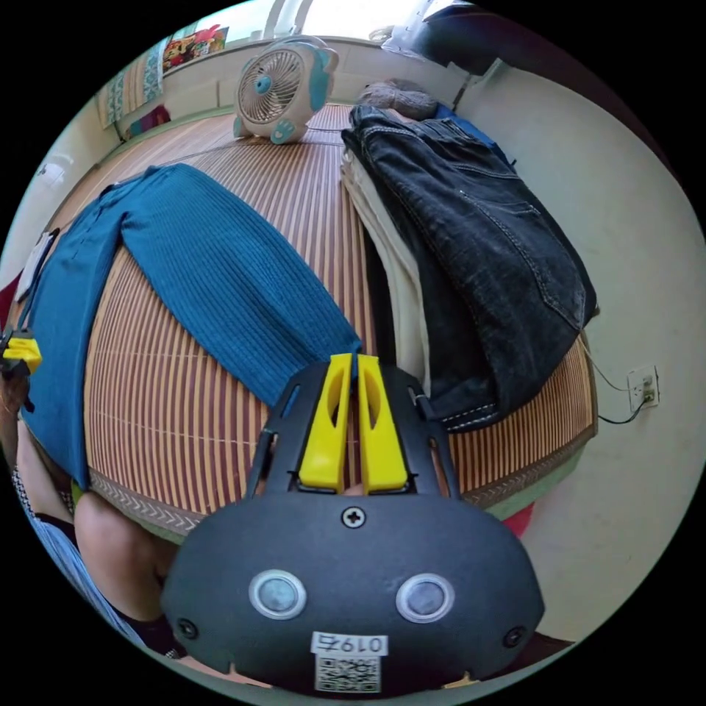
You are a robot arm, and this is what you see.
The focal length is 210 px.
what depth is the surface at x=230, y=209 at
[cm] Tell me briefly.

Somewhere near 23.4 centimetres.

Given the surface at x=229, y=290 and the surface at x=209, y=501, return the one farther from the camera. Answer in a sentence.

The surface at x=229, y=290 is farther.

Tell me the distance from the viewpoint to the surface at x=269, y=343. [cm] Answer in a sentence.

That's 20.7 centimetres.

